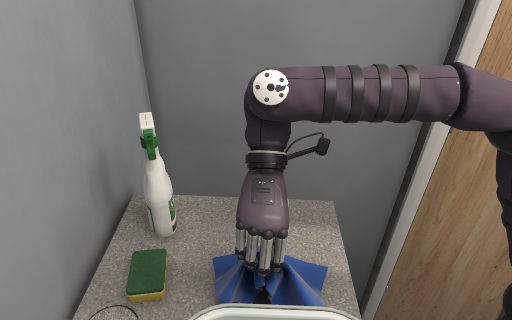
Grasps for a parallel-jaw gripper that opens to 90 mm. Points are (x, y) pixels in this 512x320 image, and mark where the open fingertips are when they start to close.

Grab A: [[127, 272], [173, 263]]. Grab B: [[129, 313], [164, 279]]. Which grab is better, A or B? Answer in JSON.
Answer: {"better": "A", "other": "finger_hits_object"}

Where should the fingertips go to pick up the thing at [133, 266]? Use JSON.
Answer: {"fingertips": [[125, 280], [172, 275]]}

